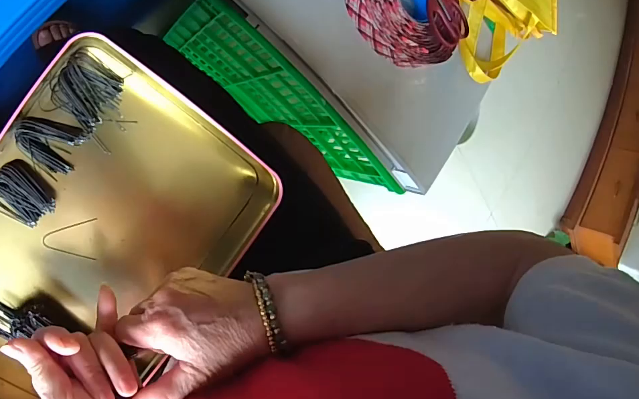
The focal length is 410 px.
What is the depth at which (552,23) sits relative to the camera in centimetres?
61.0

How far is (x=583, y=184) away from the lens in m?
1.82

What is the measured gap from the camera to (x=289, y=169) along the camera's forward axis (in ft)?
1.55

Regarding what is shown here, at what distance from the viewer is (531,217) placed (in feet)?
5.13

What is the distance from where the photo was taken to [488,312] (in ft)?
0.81

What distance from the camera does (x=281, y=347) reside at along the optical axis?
0.840 feet

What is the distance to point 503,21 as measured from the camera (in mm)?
681

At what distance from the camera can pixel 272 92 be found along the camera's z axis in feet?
2.30
